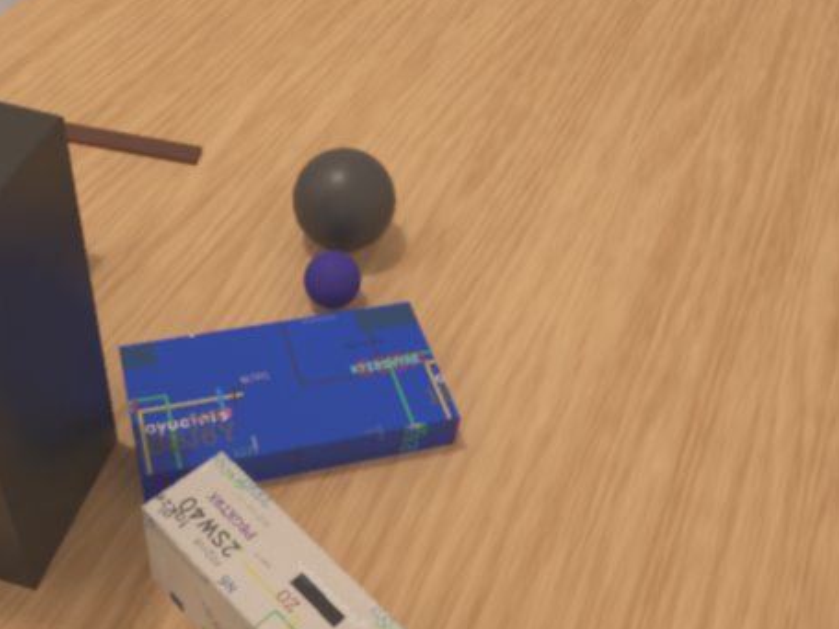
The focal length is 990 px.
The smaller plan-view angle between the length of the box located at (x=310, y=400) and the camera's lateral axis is 19 degrees.
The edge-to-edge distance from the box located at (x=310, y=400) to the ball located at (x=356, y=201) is 4.5cm.
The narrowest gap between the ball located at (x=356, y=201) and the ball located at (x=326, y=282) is 0.7cm.
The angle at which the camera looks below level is 46 degrees.
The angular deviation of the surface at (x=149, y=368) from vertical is 90 degrees.
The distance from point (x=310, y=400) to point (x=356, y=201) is 11.7cm.
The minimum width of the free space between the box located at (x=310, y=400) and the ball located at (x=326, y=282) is 1.3cm.
